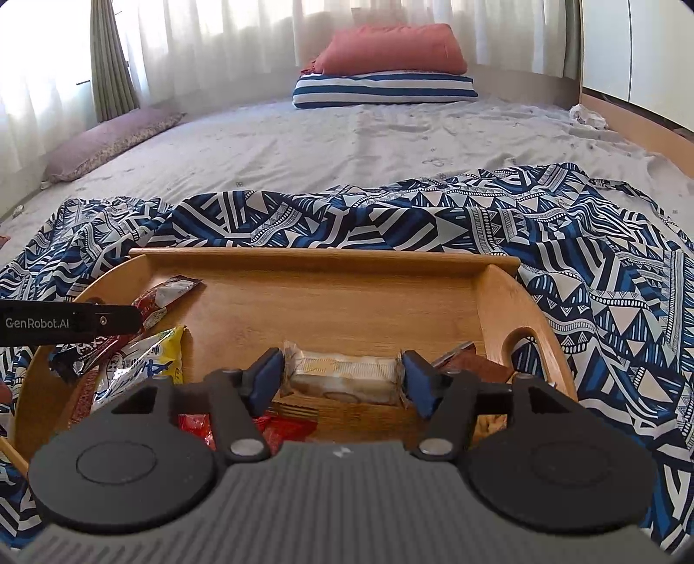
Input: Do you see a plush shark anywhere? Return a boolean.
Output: False
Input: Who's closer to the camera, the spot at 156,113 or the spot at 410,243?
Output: spot at 410,243
